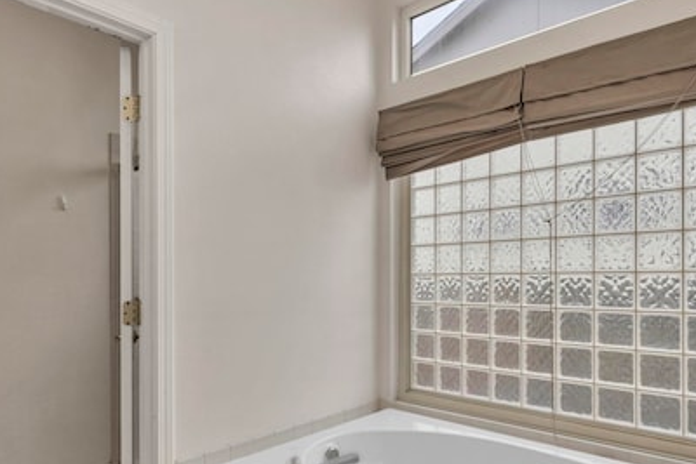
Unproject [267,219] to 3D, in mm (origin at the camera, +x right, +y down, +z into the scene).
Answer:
(-323, -42, 2101)

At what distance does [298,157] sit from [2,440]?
1.93 metres

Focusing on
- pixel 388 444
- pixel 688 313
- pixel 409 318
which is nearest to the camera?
pixel 688 313

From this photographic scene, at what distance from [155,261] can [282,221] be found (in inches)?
22.8

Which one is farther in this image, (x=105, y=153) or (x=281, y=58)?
(x=105, y=153)

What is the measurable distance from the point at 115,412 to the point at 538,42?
9.11ft

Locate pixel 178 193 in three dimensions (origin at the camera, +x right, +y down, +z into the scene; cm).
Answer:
(-58, -12, 182)

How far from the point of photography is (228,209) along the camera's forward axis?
1.98m

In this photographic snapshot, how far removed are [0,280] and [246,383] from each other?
137 cm

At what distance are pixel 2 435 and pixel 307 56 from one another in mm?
2253

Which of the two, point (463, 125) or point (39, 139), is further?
point (39, 139)

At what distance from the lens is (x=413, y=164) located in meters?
2.45

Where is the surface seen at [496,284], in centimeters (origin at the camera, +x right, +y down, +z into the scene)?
(66, 23, 224)

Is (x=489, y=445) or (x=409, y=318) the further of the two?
(x=409, y=318)

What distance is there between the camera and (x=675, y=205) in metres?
1.79

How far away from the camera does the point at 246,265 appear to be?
2012 mm

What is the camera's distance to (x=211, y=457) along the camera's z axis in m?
1.85

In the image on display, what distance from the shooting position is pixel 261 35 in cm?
215

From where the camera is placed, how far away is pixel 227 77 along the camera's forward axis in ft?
6.62

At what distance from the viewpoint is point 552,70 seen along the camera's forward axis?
2026mm

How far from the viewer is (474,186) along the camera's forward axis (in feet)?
7.78

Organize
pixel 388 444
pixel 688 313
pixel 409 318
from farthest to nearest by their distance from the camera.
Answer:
pixel 409 318
pixel 388 444
pixel 688 313

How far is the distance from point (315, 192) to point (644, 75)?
1.33 meters
